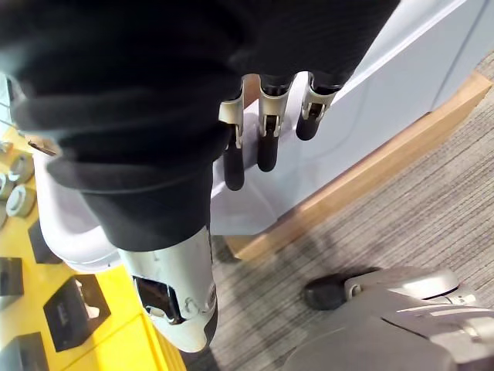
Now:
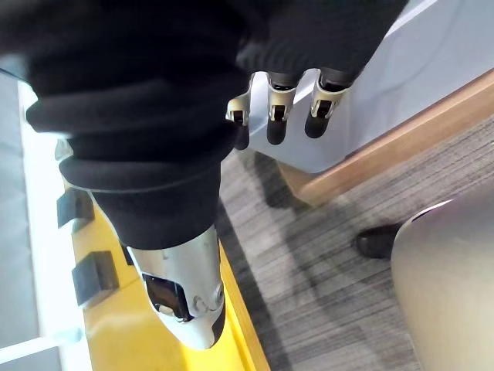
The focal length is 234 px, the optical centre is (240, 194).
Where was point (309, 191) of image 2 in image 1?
[250, 250]
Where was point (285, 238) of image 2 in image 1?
[237, 296]
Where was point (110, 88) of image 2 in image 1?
on the gripper
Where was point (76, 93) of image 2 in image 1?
on the gripper
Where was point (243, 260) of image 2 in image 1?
hidden
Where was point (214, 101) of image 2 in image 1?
on the gripper
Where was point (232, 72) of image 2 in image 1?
on the gripper
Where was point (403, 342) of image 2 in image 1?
out of view
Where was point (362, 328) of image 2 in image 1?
out of view
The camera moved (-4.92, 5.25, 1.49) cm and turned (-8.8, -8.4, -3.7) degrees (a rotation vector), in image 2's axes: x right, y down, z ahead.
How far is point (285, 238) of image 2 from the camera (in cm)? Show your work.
In image 1: (237, 296)
Lens distortion: small
Without the rotation = (237, 296) rotated by (8.8, 8.4, 3.7) degrees = (266, 257)
Parallax in x = 266 - 285 = -19 px
Pixels from centre = 266 - 240 = 26 px
Depth = (focal length * move right - pixels from centre * move ahead) / parallax = (234 * (-4.92) - 26 * 1.49) / (-19) = (-1151.28 - 38.74) / (-19) = -1190.02 / (-19) = 62.6 cm
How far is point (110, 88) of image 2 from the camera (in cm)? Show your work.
In image 1: it moves with the camera, so can't triangulate
Depth ≈ 4.4 cm
